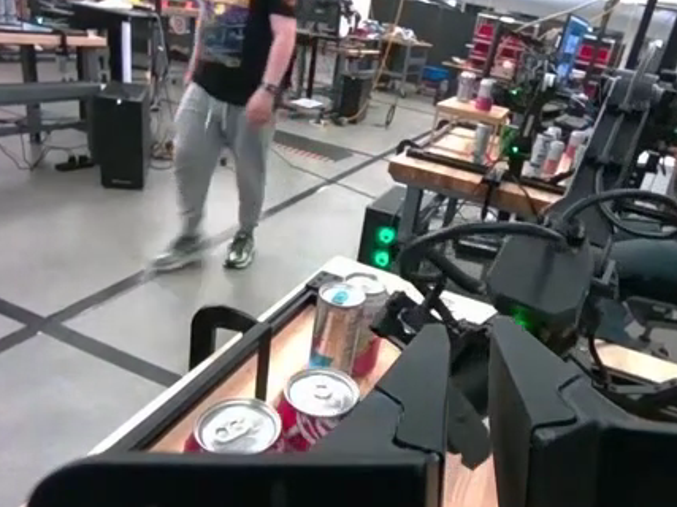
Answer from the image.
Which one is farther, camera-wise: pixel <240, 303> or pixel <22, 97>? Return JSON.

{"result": "pixel <22, 97>"}

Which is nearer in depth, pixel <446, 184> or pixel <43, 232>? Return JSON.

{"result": "pixel <446, 184>"}

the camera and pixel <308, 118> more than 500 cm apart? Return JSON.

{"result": true}

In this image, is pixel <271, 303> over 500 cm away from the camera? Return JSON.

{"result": false}

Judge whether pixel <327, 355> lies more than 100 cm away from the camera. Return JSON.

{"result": false}

